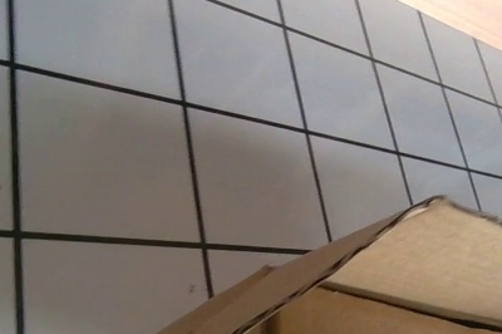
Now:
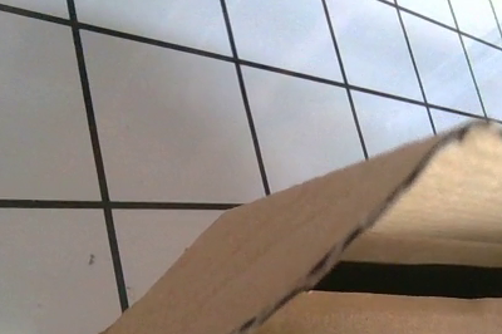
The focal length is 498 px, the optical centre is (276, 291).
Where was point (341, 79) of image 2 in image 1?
[393, 147]
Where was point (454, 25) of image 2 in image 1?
[493, 100]
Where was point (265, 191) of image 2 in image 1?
[328, 238]
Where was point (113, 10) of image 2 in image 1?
[211, 91]
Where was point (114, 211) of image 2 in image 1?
[210, 251]
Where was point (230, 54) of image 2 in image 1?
[301, 126]
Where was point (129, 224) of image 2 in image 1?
[222, 262]
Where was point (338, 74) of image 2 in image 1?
[390, 142]
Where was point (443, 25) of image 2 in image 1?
[483, 100]
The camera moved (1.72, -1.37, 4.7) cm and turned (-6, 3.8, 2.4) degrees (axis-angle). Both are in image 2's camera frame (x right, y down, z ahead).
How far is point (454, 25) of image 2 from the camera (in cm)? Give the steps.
In image 1: (493, 100)
Lens distortion: small
Without the rotation = (493, 100) rotated by (6, -3.8, -2.4) degrees = (455, 35)
Disparity in y = 35 − 25 = 10 px
Pixels from centre = 35 − 291 = -256 px
Depth = (focal length × move down − pixels from centre × move ahead) ÷ disparity = (498 × (-1.37) − (-256) × 4.7) ÷ 10 = (-682.26 − (-1203.2)) ÷ 10 = 520.94 ÷ 10 = 52.1 cm
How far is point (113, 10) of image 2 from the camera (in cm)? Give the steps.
In image 1: (211, 91)
Lens distortion: small
Without the rotation = (211, 91) rotated by (6, -3.8, -2.4) degrees = (163, 29)
Disparity in x = 163 − 113 = 50 px
Pixels from centre = 163 − 276 = -113 px
Depth = (focal length × move right − pixels from centre × move ahead) ÷ disparity = (498 × 1.72 − (-113) × 4.7) ÷ 50 = (856.56 − (-531.1)) ÷ 50 = 1387.66 ÷ 50 = 27.8 cm
